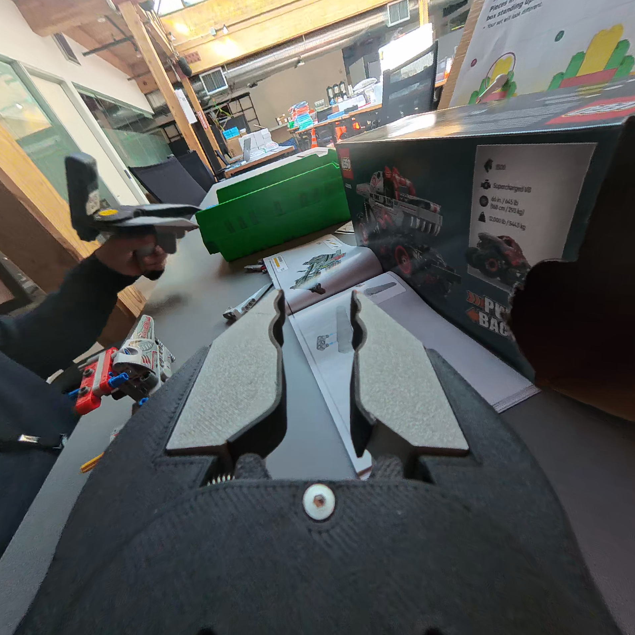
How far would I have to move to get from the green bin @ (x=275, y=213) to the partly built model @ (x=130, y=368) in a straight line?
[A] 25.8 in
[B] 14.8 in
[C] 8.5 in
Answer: B
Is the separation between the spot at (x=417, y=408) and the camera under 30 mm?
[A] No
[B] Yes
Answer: A
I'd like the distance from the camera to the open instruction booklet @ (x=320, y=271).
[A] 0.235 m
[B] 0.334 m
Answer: B
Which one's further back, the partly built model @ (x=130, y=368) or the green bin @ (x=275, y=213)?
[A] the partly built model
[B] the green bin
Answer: B
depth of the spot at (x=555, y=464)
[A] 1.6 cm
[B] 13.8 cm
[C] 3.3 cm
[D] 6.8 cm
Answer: B
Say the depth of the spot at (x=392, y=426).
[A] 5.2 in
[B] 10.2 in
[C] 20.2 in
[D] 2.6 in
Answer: D
